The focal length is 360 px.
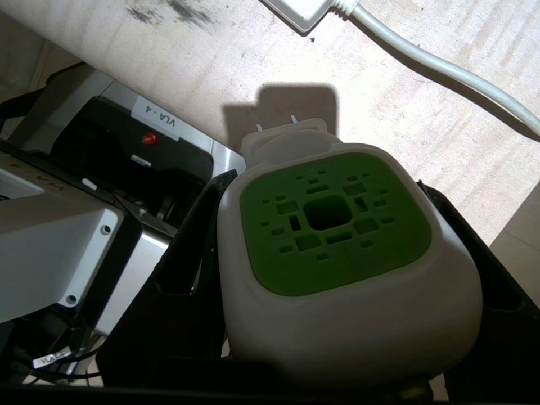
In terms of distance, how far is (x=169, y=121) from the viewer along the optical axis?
0.822 metres

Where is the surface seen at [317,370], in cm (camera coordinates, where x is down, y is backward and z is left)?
(3.0, -6.4, -0.9)

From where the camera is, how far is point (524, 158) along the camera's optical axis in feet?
0.744

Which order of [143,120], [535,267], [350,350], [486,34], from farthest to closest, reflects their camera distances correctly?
[535,267]
[143,120]
[486,34]
[350,350]

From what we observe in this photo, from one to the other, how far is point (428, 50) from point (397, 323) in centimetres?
20.5

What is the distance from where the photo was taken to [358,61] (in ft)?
0.710

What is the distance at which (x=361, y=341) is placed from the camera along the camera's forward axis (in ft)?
0.210

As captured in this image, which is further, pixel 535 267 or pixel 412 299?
pixel 535 267

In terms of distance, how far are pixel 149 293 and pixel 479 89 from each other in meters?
0.216

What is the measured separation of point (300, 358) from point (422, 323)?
0.023 metres

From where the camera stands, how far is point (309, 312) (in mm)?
66

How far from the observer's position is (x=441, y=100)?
0.221m

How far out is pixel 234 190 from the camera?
94 millimetres

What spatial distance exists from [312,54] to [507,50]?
0.398ft

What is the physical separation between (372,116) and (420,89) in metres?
0.034

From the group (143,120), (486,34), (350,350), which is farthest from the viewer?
(143,120)

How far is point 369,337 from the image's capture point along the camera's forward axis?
64 mm

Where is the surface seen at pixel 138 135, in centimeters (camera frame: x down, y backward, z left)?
(-14.8, -83.7, 29.0)

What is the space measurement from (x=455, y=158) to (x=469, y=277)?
0.184m

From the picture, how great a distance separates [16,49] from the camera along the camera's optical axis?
1.037 metres

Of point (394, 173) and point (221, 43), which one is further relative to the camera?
point (221, 43)

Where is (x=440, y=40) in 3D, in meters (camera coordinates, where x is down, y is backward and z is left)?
(-0.099, -0.214, -0.104)
